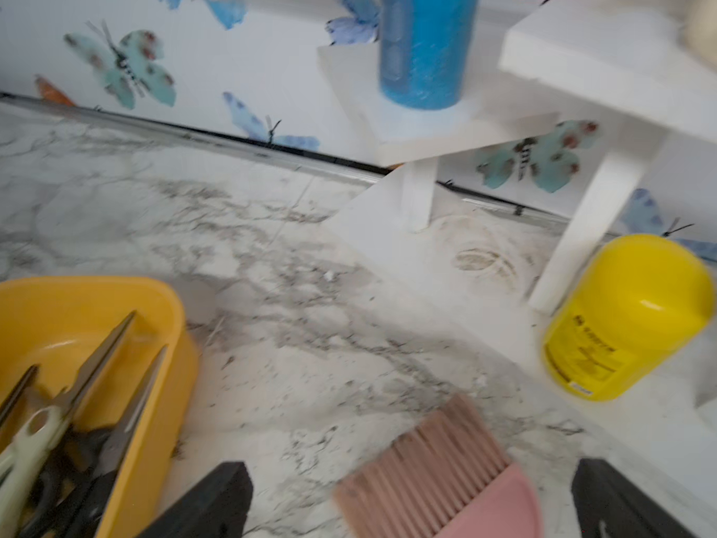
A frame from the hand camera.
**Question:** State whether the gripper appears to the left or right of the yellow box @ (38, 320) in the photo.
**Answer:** right

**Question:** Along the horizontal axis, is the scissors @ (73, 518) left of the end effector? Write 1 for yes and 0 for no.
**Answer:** 1

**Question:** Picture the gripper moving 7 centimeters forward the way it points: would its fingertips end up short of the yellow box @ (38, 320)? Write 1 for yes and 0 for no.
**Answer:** 1

